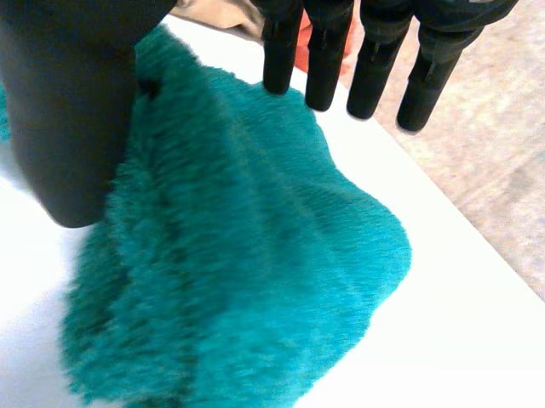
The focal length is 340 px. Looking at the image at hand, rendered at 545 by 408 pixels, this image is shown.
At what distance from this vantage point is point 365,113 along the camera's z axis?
0.458ft
